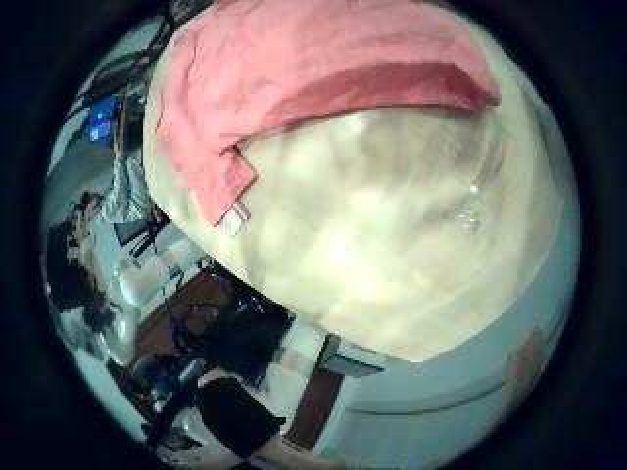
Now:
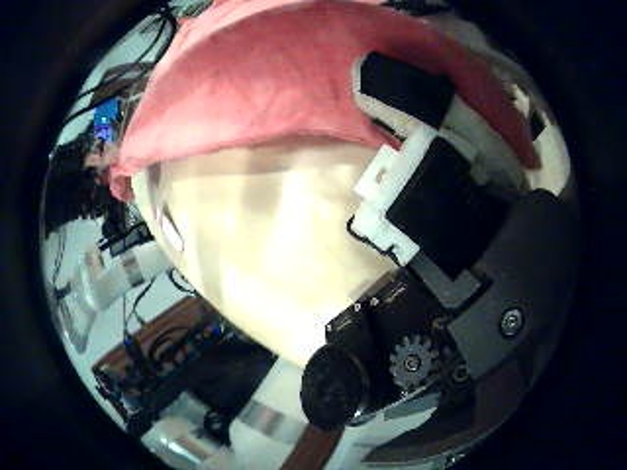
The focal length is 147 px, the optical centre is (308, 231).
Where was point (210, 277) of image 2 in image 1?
[256, 268]
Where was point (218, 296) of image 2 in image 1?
[260, 279]
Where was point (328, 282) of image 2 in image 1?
[333, 274]
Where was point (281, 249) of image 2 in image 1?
[312, 259]
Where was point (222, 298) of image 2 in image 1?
[263, 280]
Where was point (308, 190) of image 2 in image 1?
[328, 238]
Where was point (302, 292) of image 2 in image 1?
[320, 278]
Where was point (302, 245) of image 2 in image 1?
[323, 259]
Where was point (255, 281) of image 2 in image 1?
[293, 271]
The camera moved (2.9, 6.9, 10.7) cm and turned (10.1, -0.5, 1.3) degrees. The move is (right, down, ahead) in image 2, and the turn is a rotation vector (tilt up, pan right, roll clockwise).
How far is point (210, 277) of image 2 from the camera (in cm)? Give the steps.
Match in image 1: (256, 268)
Lens distortion: too large to triangulate
Depth ≈ 17.5 cm
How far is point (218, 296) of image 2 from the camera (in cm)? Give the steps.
Match in image 1: (260, 279)
Lens distortion: too large to triangulate
Depth ≈ 18.6 cm
